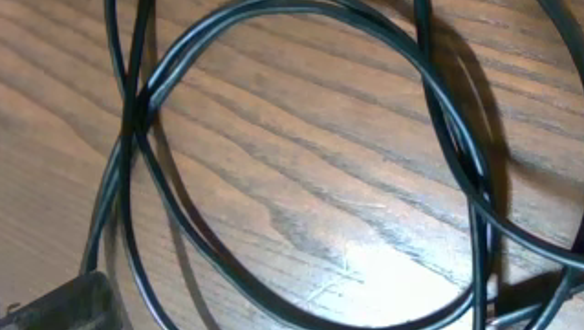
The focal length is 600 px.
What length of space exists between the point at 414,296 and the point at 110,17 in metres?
0.162

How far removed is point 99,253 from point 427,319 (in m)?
0.150

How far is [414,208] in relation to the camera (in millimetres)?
208

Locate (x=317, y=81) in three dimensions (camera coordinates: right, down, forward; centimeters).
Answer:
(1.0, -3.1, 22.2)

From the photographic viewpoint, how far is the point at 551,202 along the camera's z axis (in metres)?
0.185

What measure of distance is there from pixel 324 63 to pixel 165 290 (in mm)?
120

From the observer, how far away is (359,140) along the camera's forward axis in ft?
0.709

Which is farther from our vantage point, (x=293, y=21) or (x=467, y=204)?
(x=293, y=21)

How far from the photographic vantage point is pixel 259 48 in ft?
0.764

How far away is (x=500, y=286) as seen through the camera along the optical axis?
0.196 m

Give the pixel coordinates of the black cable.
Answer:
[454, 132]

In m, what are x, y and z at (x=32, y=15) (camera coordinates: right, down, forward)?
(-0.118, -0.069, 0.290)

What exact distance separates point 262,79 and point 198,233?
0.068 m

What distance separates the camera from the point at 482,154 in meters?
0.183

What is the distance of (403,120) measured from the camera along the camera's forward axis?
207 mm

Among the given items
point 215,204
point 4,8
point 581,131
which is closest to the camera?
point 581,131

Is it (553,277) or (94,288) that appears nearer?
(94,288)

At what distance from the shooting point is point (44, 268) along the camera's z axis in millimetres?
300
